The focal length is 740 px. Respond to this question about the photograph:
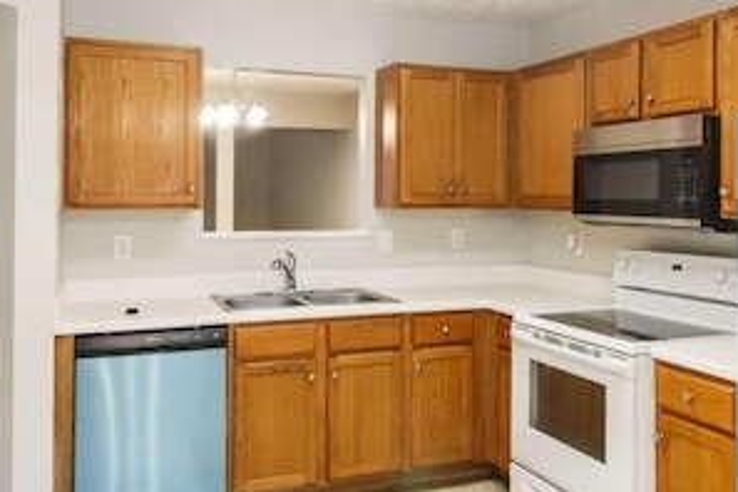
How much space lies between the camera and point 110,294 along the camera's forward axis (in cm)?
364

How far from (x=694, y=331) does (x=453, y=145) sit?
5.17 ft

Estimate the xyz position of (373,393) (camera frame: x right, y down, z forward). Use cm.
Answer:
(2, 68, 349)

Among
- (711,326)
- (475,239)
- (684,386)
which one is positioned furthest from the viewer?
(475,239)

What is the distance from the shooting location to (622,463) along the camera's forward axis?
2671 millimetres

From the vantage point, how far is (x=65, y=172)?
322cm

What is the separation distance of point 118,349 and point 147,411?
0.29m

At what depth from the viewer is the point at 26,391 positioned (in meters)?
2.77

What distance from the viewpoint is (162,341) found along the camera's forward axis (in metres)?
3.10

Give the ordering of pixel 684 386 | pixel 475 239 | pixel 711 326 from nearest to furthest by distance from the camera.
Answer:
pixel 684 386
pixel 711 326
pixel 475 239

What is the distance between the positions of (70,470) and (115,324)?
1.97 feet

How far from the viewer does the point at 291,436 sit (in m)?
3.36

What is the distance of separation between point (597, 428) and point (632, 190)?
0.97 meters

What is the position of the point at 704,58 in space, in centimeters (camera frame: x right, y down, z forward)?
(125, -71, 269)

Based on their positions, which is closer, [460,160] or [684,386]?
[684,386]

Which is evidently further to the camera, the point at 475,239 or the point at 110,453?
the point at 475,239

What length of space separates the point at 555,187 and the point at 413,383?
47.1 inches

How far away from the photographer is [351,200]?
422cm

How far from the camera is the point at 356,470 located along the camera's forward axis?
137 inches

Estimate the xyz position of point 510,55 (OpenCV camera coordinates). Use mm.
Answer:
(856, -1156, 4358)

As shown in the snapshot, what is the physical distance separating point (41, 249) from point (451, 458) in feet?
6.93

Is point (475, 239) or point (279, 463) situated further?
point (475, 239)

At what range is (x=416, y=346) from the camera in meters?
3.55
